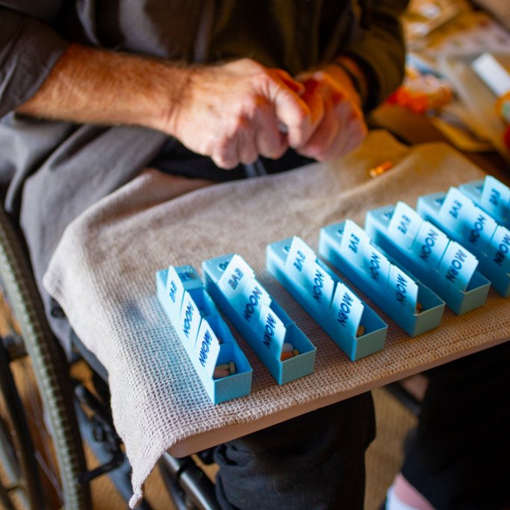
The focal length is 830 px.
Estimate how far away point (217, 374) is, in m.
0.67
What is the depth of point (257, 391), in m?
0.68
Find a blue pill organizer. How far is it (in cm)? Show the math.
Position in the image: (202, 332)
Endpoints: (168, 268), (237, 395)
Size in pixels = √((237 - 168)² + (395 - 268)²) = 145 px
True size ≈ 12.0 cm
Depth = focal length · true size / size in pixels = 830 · 12.0 / 145 = 68.7 cm
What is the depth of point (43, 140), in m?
0.90
